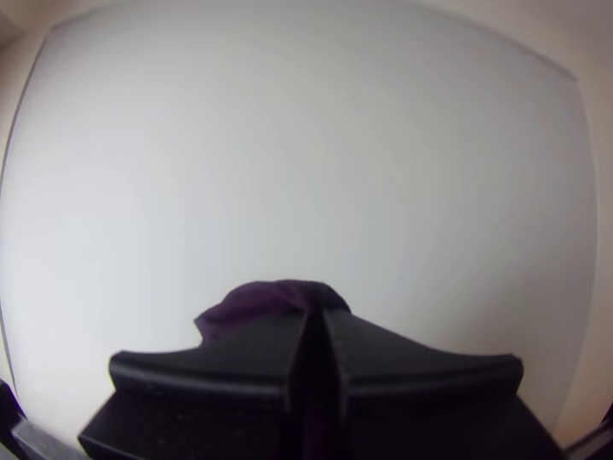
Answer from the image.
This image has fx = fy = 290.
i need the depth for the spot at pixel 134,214 I'd estimate 0.538 m.
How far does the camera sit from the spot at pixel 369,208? That's 0.560 m.
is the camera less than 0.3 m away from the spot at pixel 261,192 no
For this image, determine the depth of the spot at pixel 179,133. The camera is 0.554 m from the spot at pixel 179,133.
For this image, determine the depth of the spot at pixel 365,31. It's about 0.592 m away.
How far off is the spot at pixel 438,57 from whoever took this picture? Roughly 0.599 m from the viewpoint.
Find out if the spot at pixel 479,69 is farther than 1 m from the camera no
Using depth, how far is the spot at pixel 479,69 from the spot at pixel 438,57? Roughly 0.131 m.
